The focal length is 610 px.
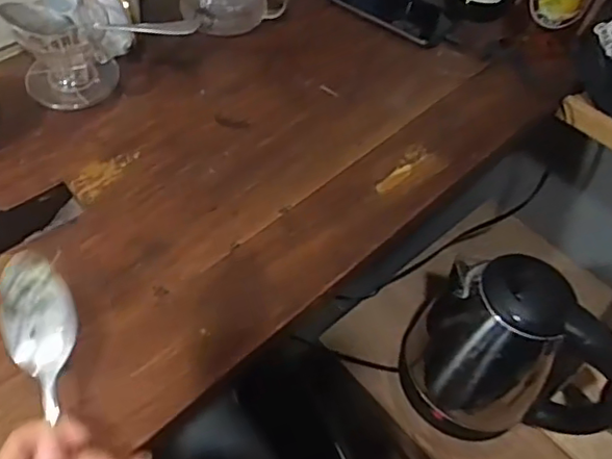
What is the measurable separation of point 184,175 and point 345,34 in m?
0.28

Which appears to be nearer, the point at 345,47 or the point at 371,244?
the point at 371,244

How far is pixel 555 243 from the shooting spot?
0.94 metres

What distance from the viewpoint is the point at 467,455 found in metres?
0.77

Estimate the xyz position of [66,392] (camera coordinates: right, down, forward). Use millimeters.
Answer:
(-175, 116, 430)

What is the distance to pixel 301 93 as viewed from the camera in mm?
639

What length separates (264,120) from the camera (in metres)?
0.61

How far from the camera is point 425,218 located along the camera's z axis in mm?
974

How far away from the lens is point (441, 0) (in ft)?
2.48

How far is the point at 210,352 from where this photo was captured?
460 mm

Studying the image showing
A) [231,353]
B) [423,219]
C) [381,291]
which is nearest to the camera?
[231,353]

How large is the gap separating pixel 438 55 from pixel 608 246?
369mm

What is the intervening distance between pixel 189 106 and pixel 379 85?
0.670 feet

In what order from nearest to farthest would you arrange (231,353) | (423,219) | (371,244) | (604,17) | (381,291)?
(231,353) < (371,244) < (604,17) < (381,291) < (423,219)

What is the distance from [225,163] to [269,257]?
4.29 inches

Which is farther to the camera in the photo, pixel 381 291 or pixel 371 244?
pixel 381 291

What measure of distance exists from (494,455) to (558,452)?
0.227 feet

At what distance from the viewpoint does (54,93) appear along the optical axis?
59.2 cm

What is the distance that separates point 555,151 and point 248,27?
0.45 meters

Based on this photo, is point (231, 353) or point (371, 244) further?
point (371, 244)

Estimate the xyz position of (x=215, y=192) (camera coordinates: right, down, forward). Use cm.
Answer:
(-8.5, -3.6, 54.6)

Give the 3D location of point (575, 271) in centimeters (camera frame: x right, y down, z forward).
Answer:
(37.0, 5.0, 94.2)

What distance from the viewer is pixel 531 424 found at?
755 millimetres
